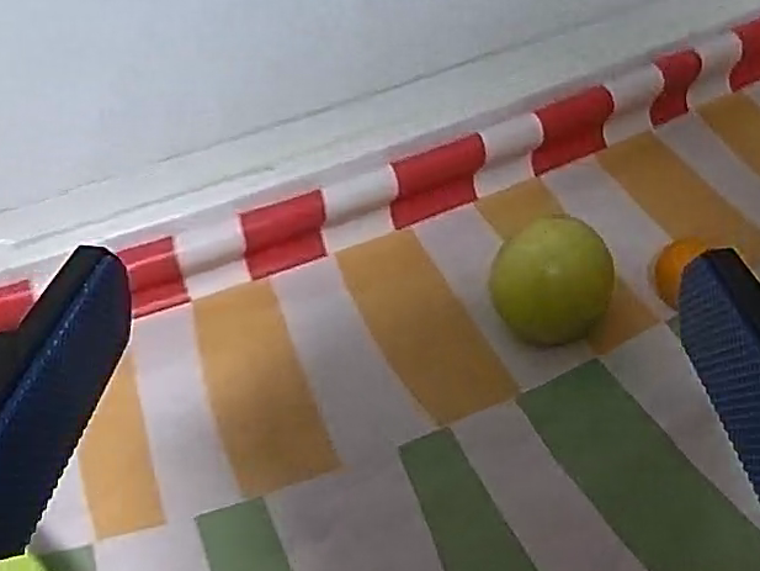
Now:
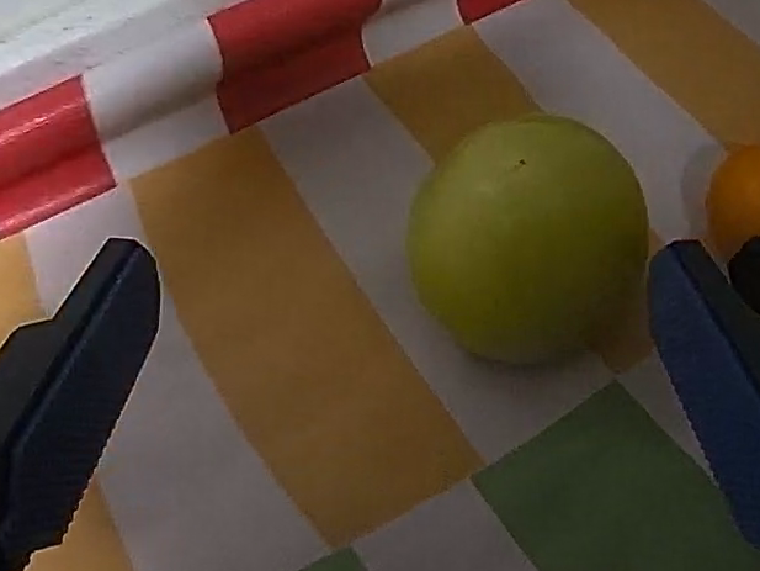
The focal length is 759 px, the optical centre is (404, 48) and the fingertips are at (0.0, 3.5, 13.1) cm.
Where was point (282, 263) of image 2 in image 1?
[421, 293]
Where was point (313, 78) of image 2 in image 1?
[445, 202]
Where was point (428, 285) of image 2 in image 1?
[498, 296]
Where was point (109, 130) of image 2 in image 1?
[330, 221]
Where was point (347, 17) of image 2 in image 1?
[466, 168]
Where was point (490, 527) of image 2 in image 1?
[523, 422]
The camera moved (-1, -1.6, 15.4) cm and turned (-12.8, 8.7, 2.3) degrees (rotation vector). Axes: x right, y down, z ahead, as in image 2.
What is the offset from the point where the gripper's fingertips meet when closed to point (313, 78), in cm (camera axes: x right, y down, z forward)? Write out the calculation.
Match in image 1: (445, 202)
Lens distortion: small
Without the rotation = (445, 202) rotated by (12.8, -8.7, -2.3) degrees = (332, 31)
Disparity in y = 31 − 78 = -47 px
Pixels from centre = 31 − 48 = -17 px
Depth = (focal length × move down − pixels from centre × move ahead) / disparity = (759 × (-1.6) − (-17) × 15.4) / (-47) = (-1214.4 − (-261.8)) / (-47) = -952.6 / (-47) = 20.3 cm
Right of the camera = (x − centre x) × depth / focal length = (313 − 404) × 20.3 / 759 = -2.4 cm
Down from the camera = (y − centre y) × depth / focal length = (78 − 48) × 20.3 / 759 = 0.8 cm
From the fingertips = (right, down, depth) − fingertips = (-2.4, 0.8, 20.3) − (0.0, 3.5, 13.1) = (-2.4, -2.7, 7.2) cm
Between the fingers? no
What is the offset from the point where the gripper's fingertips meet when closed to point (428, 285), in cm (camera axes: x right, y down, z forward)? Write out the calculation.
Match in image 1: (498, 296)
Lens distortion: small
Without the rotation = (498, 296) rotated by (12.8, -8.7, -2.3) degrees = (386, 115)
Disparity in y = 115 − 285 = -170 px
Pixels from centre = 115 − 48 = 67 px
Depth = (focal length × move down − pixels from centre × move ahead) / disparity = (759 × (-1.6) − 67 × 15.4) / (-170) = (-1214.4 − 1031.8) / (-170) = -2246.2 / (-170) = 13.2 cm
Right of the camera ≈ 0.4 cm
Down from the camera ≈ 4.3 cm
From the fingertips = (right, down, depth) − fingertips = (0.4, 4.3, 13.2) − (0.0, 3.5, 13.1) = (0.4, 0.8, 0.1) cm
Between the fingers? yes
